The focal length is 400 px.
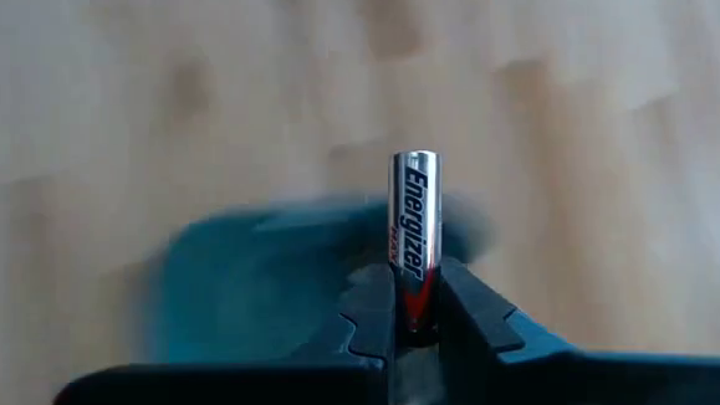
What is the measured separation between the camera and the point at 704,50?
10.84 inches

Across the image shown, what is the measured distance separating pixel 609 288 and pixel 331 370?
28.2 cm

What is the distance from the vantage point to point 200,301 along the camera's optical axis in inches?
9.39

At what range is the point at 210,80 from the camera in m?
0.250

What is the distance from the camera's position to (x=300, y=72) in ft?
0.833

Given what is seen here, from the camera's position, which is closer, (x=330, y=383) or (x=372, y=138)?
(x=330, y=383)

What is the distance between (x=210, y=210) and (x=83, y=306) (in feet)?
0.292

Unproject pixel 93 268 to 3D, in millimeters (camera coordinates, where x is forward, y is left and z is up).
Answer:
(236, 153, -38)

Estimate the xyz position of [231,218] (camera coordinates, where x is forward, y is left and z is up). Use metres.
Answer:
(0.244, 0.076, -0.009)

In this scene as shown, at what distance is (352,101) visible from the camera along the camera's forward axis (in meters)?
0.255

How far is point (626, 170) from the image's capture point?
0.868 ft

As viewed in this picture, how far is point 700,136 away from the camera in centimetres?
27.0

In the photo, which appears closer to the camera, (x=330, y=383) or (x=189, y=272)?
(x=330, y=383)

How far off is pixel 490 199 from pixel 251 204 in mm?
150

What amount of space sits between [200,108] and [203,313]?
0.123m

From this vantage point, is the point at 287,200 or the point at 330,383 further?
the point at 287,200

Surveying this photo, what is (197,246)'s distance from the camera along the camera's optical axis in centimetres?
24.1

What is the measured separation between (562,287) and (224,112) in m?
0.241

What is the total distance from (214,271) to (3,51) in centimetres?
17.7

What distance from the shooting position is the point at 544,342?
6.2cm

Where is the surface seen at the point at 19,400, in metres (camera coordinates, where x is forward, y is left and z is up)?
(0.228, 0.189, -0.110)
